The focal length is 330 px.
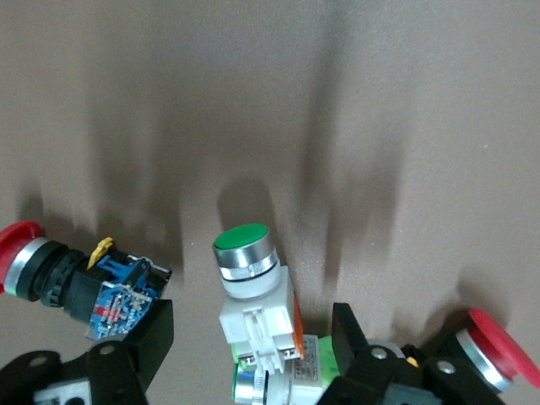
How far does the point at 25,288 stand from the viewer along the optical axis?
0.486 ft

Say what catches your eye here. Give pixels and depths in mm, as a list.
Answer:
- green-capped button (249,278): 138 mm

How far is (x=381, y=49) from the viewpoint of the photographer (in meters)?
0.138

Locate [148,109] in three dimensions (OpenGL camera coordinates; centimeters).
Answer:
(-5.8, 4.5, -15.1)

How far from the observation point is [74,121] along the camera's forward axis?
0.510ft

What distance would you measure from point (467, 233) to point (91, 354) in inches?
6.56

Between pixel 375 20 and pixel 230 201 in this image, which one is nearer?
pixel 375 20

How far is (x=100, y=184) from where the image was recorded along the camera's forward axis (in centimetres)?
16.3

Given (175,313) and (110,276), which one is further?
(175,313)

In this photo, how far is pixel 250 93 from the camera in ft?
0.480

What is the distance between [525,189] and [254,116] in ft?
0.424

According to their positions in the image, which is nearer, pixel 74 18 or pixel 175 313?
pixel 74 18

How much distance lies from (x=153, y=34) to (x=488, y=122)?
15.2cm

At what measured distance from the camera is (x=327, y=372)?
0.501 ft

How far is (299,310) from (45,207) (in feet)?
0.465

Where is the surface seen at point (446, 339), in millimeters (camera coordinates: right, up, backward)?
(87, -67, -162)

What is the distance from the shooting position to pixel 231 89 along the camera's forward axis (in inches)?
5.76

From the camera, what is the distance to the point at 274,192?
158 millimetres
